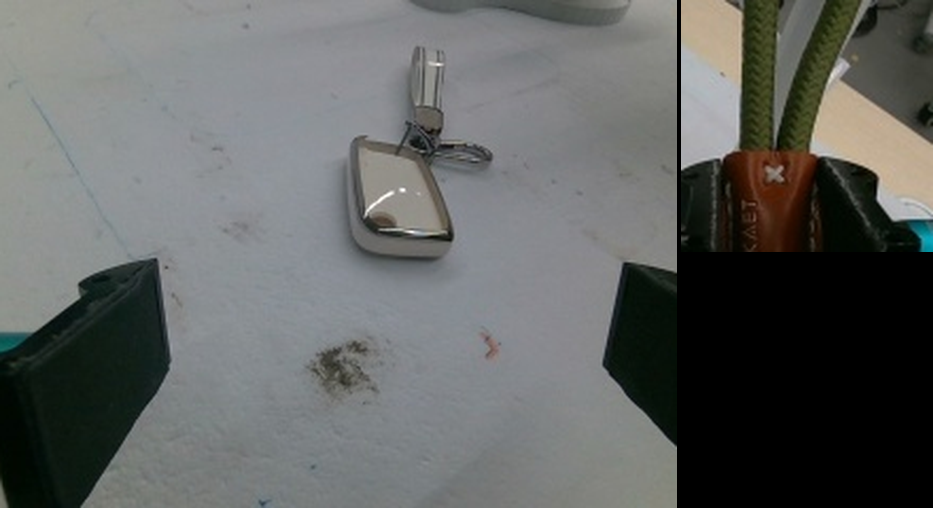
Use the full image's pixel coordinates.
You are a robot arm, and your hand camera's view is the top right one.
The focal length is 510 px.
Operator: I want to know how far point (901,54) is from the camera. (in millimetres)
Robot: 1464 mm
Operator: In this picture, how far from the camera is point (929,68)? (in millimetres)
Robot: 1467 mm
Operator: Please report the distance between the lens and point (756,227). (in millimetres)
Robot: 89 mm
